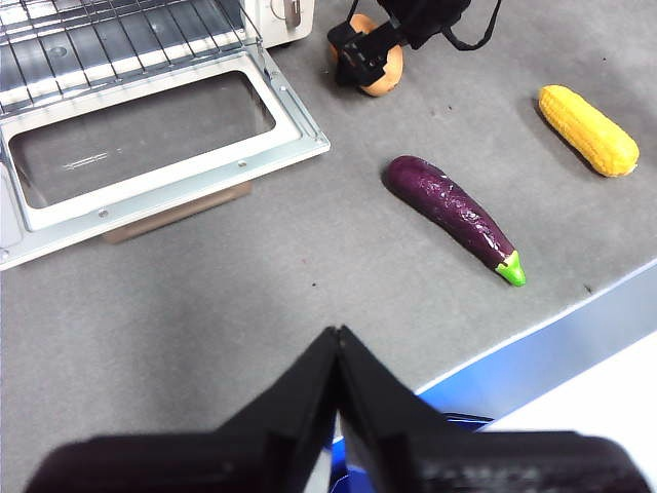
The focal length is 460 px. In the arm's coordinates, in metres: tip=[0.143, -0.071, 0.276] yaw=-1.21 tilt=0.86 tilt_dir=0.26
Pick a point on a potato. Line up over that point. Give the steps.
Potato: at (388, 81)
Going straight down, the gripper lands at: (301, 452)
Offset right in the image ~ 0.084 m
Offset up in the image ~ 0.364 m
Image right, in the arm's axes = (cos(yaw), sin(yaw)) = (cos(-1.21), sin(-1.21)) = (0.353, -0.936)
Image up, in the arm's axes = (-sin(yaw), cos(yaw)) = (0.936, 0.353)
Move = offset right * image right + offset up * image up = 0.084 * (0.353, -0.936) + 0.364 * (0.936, 0.353) = (0.370, 0.050) m
Goal = tip + move = (0.143, -0.071) + (0.370, 0.050) = (0.513, -0.021) m
Length of the move = sqrt(0.370**2 + 0.050**2) = 0.373 m
Lined up before the move (within 0.02 m)? 0.373 >= 0.02, so no
